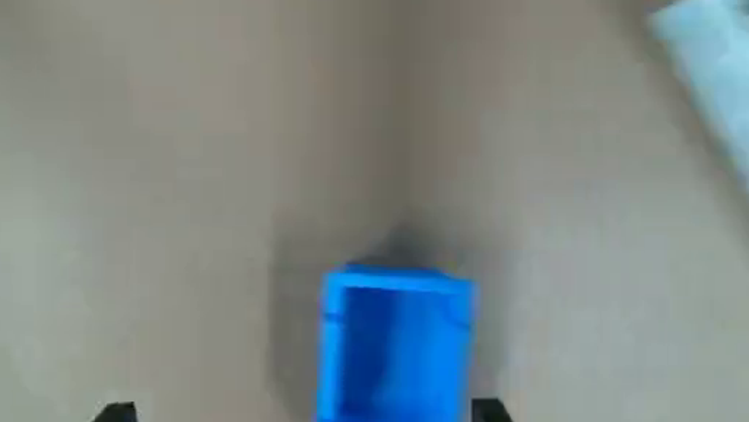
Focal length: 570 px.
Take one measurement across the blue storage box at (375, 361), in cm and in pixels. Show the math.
True span ≈ 11.6 cm
Endpoints: (322, 359), (468, 366)
Apparent span = sqrt((468 - 322)^2 + (366 - 359)^2) = 146 px
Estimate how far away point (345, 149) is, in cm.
50.9
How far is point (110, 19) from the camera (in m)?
0.49
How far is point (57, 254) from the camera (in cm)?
52.1
